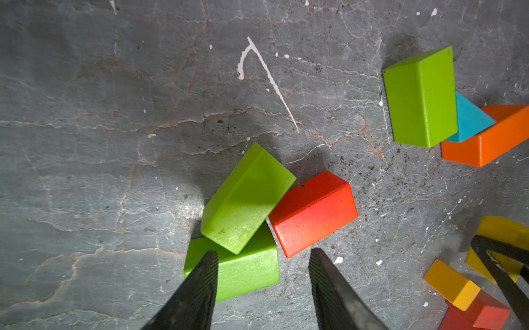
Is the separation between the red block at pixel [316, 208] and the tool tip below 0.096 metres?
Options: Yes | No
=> Yes
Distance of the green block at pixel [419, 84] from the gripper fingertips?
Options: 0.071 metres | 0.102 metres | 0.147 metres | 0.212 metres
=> 0.147 metres
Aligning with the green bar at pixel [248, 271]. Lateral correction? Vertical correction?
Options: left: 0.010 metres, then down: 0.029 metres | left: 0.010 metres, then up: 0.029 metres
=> left: 0.010 metres, then down: 0.029 metres
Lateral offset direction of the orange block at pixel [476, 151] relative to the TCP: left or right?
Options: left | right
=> right
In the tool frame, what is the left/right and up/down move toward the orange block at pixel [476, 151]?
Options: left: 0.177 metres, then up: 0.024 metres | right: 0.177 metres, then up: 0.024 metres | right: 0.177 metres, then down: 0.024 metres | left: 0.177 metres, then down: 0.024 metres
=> right: 0.177 metres, then up: 0.024 metres
